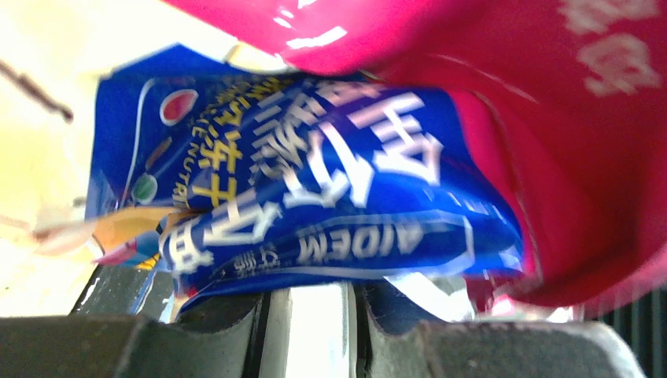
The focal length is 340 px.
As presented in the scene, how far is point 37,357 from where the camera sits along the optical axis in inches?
1.21

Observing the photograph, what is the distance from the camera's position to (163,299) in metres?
0.32

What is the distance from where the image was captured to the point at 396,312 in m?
0.07

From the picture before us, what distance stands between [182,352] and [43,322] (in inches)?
0.62

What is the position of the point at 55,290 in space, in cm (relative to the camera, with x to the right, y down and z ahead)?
(-17.5, 6.0, 20.6)

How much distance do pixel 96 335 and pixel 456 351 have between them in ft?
0.11

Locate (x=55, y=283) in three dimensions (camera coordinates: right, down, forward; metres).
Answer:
(-0.173, 0.056, 0.204)

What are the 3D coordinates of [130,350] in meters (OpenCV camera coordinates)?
(-0.019, 0.015, 0.031)

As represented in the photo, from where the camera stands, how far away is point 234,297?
3.39 inches

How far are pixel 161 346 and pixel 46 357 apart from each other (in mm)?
10

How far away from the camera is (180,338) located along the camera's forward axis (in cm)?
3.2

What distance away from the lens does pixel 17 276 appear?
0.588ft

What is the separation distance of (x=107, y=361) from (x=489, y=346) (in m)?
0.04

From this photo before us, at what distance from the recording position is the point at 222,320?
0.07m

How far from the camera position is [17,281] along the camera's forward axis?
0.18 metres

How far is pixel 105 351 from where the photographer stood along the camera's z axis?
0.03 metres
